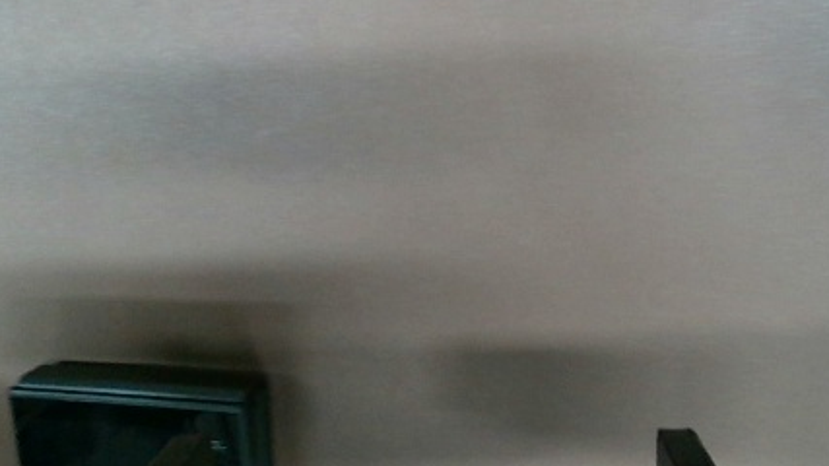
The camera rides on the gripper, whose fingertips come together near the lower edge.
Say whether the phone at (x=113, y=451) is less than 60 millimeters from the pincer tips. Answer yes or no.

No

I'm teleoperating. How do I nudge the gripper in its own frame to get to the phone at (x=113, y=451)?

Left 92 millimeters / down 22 millimeters / forward 41 millimeters

